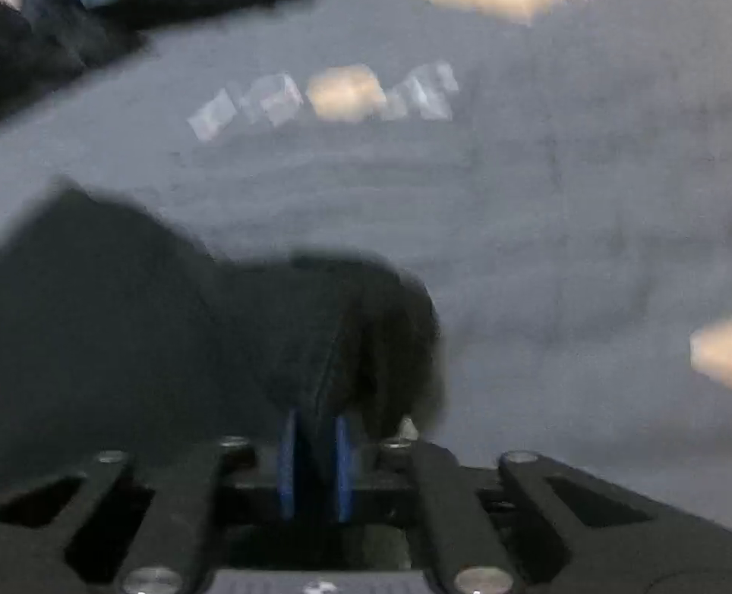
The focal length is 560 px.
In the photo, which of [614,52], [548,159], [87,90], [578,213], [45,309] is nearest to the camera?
[45,309]

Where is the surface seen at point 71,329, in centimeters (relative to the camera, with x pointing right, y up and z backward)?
(-11.9, -1.4, -20.7)

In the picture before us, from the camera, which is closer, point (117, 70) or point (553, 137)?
point (553, 137)

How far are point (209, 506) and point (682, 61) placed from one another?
0.506 metres

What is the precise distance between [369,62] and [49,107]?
36.7cm

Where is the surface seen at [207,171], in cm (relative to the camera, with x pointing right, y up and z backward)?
(-10.8, 8.7, -37.4)

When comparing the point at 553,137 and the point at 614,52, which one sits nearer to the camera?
the point at 553,137

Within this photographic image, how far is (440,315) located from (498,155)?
0.457 ft

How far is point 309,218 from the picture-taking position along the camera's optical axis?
0.315 metres

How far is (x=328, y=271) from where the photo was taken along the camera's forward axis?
0.177 m

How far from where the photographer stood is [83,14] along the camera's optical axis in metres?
0.664

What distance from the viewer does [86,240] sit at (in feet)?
0.861

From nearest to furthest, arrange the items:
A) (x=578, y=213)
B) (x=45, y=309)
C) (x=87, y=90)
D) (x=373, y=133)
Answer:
1. (x=45, y=309)
2. (x=578, y=213)
3. (x=373, y=133)
4. (x=87, y=90)

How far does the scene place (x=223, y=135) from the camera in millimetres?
408

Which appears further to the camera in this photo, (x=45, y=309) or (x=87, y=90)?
(x=87, y=90)

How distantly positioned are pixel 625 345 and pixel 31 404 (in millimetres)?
233

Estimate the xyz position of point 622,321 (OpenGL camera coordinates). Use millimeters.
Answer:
(109, -11, -223)

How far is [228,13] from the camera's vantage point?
69.9cm

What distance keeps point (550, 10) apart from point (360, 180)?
398mm

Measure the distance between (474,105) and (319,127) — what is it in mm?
114

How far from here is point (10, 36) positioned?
54.0 cm

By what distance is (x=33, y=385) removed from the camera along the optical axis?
0.190m

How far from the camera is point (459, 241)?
0.923 ft
